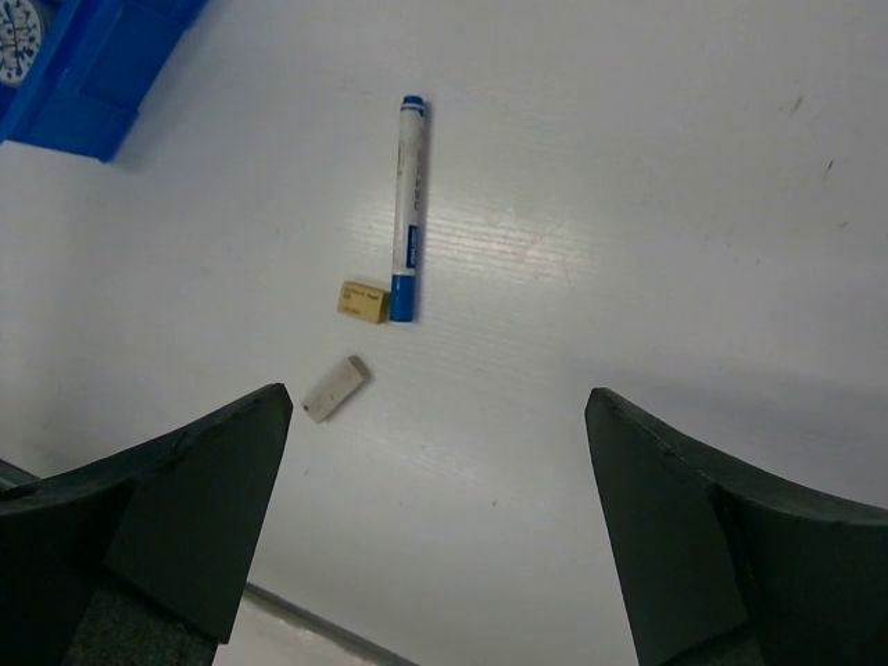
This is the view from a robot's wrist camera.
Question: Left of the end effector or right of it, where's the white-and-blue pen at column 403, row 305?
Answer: Left.

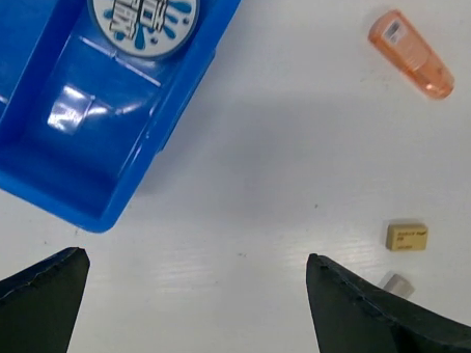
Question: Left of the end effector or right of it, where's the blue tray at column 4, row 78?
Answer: Left.

